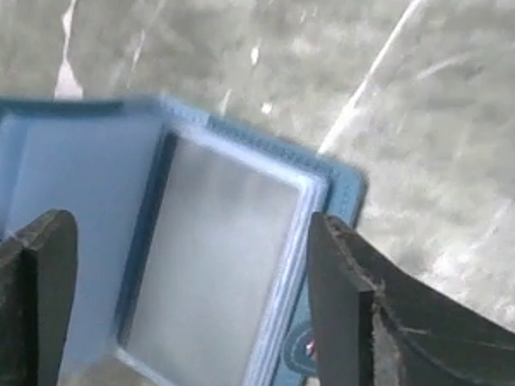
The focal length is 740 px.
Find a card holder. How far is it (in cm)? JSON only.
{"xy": [192, 195], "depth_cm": 26.2}
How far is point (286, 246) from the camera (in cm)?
24.3
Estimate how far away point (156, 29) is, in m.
0.265
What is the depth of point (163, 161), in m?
0.264
